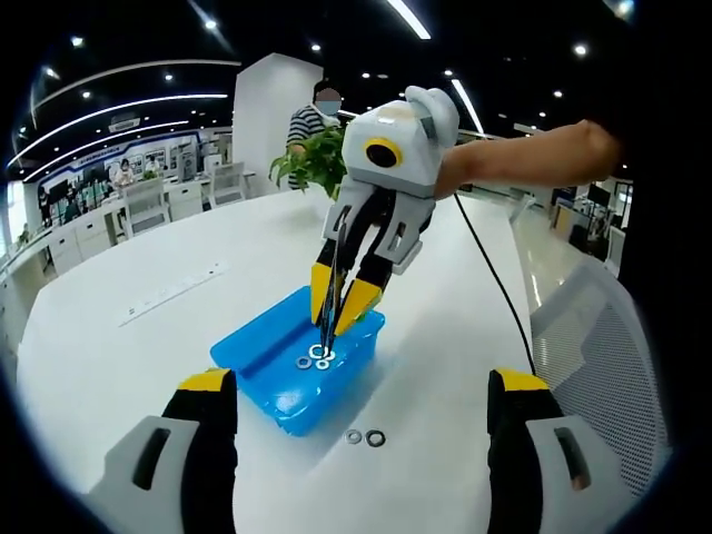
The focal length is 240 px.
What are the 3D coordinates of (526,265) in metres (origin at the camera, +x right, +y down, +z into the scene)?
(2.185, -0.034, 2.541)

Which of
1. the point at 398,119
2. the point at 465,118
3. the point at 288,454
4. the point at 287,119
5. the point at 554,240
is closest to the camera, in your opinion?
the point at 398,119

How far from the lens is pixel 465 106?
3831 millimetres

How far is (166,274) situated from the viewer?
39.7 centimetres

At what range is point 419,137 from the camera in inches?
5.15

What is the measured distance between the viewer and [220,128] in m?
4.00

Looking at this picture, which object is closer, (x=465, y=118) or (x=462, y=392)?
(x=462, y=392)

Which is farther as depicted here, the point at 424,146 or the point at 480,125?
the point at 480,125

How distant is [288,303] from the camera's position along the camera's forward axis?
284 mm

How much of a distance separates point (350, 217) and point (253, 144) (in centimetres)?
332.0

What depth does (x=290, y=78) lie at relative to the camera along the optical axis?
2.42 metres

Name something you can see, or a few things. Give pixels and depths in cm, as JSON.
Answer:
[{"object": "container", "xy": [303, 361], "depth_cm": 25.9}, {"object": "desk", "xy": [354, 437], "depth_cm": 17.9}]

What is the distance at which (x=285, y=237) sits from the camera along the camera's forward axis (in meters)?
0.61

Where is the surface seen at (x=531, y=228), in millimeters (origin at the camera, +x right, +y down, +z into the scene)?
(3724, -859, 4108)

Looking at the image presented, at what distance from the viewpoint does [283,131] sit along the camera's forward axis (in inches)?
105.96

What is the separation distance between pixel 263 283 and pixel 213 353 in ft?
0.74

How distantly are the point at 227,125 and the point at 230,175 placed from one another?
123.29 inches

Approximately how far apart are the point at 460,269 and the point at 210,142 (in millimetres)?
5733
